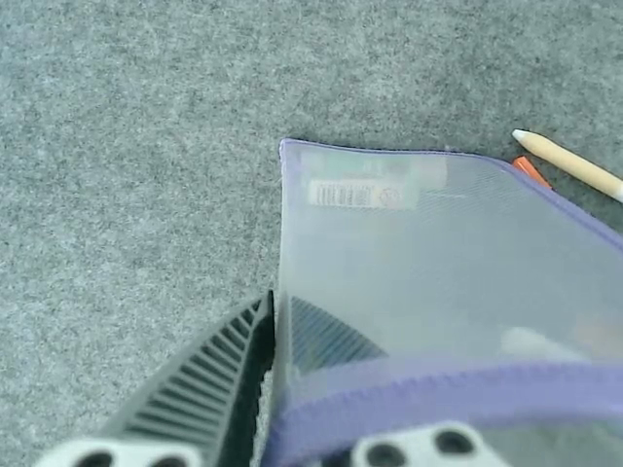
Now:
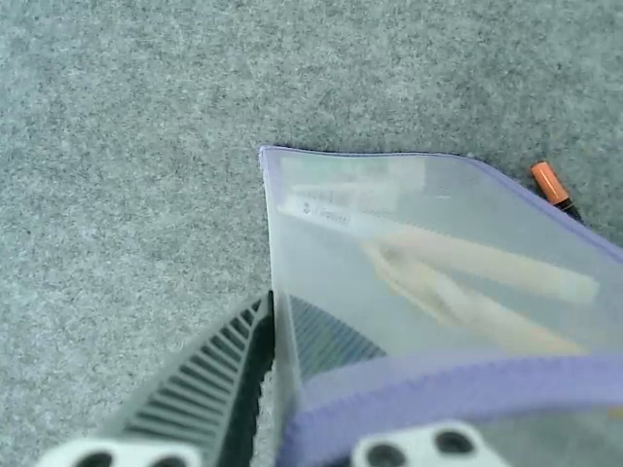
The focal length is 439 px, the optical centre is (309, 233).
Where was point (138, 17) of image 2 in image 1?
[112, 21]
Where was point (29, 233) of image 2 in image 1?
[7, 244]
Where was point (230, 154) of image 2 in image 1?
[209, 157]
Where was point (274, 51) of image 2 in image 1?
[251, 52]
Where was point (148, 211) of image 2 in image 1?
[128, 218]
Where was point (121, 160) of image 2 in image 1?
[98, 167]
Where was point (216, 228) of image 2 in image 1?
[197, 233]
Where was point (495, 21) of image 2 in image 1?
[472, 17]
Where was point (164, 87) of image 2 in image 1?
[139, 92]
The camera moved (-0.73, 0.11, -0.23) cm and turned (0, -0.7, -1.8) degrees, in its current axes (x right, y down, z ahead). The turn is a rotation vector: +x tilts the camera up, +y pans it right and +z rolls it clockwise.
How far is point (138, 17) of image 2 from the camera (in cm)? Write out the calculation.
Match in image 1: (112, 21)
Lens distortion: small
Without the rotation = (112, 21) rotated by (0, 0.7, 1.8) degrees = (125, 16)
Parallax in x = 125 − 138 = -13 px
Pixels from centre = 125 − 309 = -184 px
Depth = (focal length × move right − pixels from centre × move ahead) / parallax = (439 × (-0.73) − (-184) × (-0.23)) / (-13) = (-320.47 − 42.32) / (-13) = -362.79 / (-13) = 27.9 cm
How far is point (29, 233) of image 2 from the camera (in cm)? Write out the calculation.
Match in image 1: (7, 244)
Lens distortion: small
Without the rotation = (7, 244) rotated by (0, 0.7, 1.8) degrees = (15, 235)
Parallax in x = 15 − 29 = -14 px
Pixels from centre = 15 − 309 = -294 px
Depth = (focal length × move right − pixels from centre × move ahead) / parallax = (439 × (-0.73) − (-294) × (-0.23)) / (-14) = (-320.47 − 67.62) / (-14) = -388.09 / (-14) = 27.7 cm
